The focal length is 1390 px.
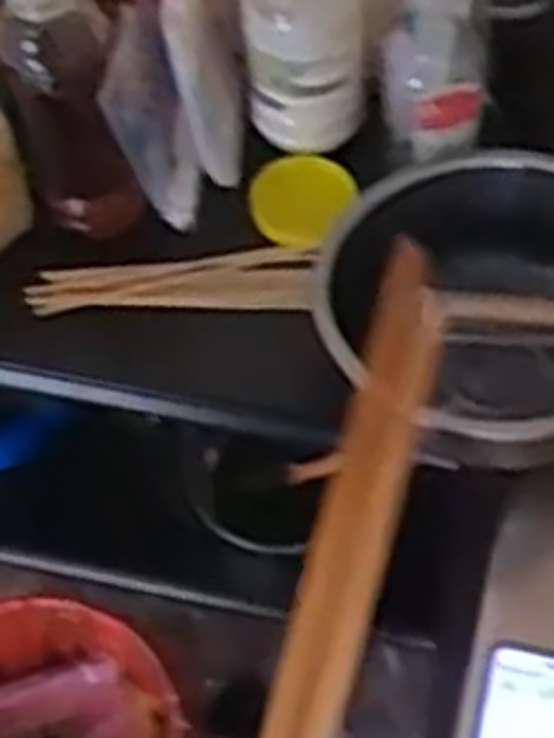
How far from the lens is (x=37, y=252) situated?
98.4cm

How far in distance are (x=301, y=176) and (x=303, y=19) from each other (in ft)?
0.39

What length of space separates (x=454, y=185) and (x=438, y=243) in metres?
0.04

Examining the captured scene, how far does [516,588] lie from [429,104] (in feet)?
1.08

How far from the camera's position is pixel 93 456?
4.034 feet

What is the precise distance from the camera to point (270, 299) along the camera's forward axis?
3.152 ft

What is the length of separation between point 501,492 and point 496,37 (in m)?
0.33

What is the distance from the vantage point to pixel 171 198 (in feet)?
3.21

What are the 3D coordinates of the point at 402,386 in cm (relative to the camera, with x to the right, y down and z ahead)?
(2.4, 0.3, 26.4)

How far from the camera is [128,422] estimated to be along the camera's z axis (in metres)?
1.21

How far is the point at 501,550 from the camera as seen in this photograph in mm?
926

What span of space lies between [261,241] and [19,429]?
0.34m

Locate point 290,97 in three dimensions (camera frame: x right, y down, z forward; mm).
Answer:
(10, -188, 963)

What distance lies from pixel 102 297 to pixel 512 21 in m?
0.35

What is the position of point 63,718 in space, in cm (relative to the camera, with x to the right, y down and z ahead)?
(-21.4, 35.3, 141.8)

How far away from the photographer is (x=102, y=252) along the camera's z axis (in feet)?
3.25

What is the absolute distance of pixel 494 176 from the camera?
0.93 meters

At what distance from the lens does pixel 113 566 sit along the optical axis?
4.206ft
